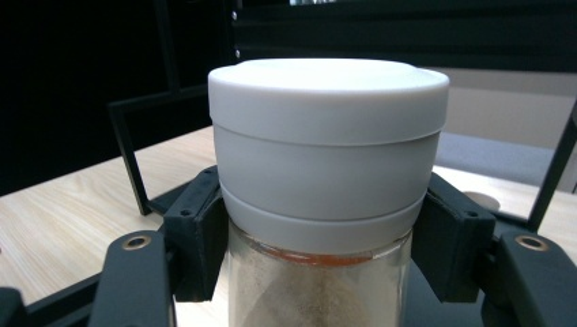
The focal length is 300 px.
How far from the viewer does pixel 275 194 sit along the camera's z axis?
0.201 feet

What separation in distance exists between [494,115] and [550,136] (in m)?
0.220

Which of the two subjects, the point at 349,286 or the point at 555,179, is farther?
the point at 555,179

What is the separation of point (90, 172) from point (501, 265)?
0.536m

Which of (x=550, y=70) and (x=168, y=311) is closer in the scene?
(x=168, y=311)

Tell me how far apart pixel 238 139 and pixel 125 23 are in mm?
1431

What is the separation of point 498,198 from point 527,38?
0.665 ft

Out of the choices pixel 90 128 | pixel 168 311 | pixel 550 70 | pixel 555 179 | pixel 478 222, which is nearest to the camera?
pixel 168 311

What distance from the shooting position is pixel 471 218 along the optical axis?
0.224 feet

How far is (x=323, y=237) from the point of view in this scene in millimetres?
63

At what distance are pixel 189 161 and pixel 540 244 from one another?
0.499 metres

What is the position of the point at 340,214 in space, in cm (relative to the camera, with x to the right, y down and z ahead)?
(1.1, 1.0, 6.1)

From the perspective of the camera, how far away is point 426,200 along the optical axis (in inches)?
3.18

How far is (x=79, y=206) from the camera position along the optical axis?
1.209 ft

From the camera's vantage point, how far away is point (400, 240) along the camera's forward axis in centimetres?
7.2

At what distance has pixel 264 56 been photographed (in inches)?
15.96

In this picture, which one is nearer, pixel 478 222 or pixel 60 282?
pixel 478 222

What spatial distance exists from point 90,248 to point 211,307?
0.482ft

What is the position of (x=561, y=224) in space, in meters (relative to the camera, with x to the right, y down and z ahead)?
(0.309, 0.069, 0.333)

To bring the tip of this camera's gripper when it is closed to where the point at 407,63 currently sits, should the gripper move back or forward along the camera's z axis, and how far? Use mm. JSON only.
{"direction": "forward", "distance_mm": 192}

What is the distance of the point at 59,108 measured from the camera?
1090 millimetres

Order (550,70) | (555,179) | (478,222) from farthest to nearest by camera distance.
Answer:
(555,179) → (550,70) → (478,222)

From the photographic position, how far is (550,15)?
0.234m

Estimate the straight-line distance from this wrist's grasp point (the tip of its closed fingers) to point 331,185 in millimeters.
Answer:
55

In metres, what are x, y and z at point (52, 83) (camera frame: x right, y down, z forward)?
(-0.847, -0.286, 1.054)

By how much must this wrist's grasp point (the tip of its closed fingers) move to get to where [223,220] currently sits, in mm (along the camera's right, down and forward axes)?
(-27, 10, -27)

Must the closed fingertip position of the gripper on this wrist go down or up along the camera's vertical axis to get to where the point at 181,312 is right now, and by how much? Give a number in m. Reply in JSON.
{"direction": "down", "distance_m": 0.116}
